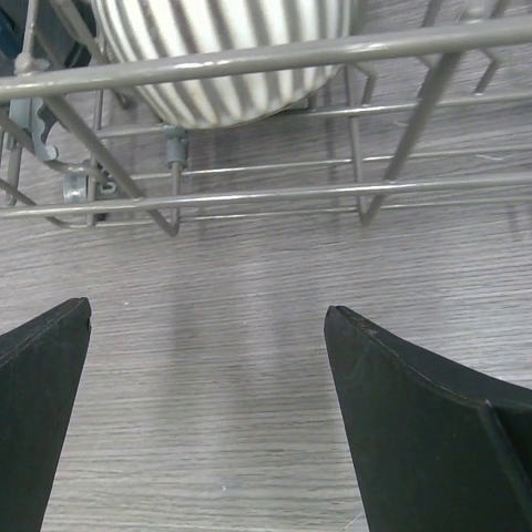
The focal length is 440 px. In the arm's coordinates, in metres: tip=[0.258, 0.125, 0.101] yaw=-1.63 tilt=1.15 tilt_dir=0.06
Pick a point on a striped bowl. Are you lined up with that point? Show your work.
Striped bowl: at (141, 30)
Spot straight below the gripper: (250, 341)
Error right in the picture ≈ -0.013 m
Error up in the picture ≈ 0.091 m
Picture right, in the arm's axes = (cos(yaw), sin(yaw)) = (cos(-1.63), sin(-1.63)) = (-0.059, -0.998)
Picture up, in the arm's axes = (-sin(yaw), cos(yaw)) = (0.998, -0.059)
Move = error right × picture right + error up × picture up = -0.013 × (-0.059, -0.998) + 0.091 × (0.998, -0.059) = (0.092, 0.008) m
Target = tip + move = (0.258, 0.125) + (0.092, 0.008) = (0.350, 0.133) m
Length of the move = √(0.092² + 0.008²) = 0.092 m
Lined up (within 0.02 m)? 0.092 ≥ 0.02, so no
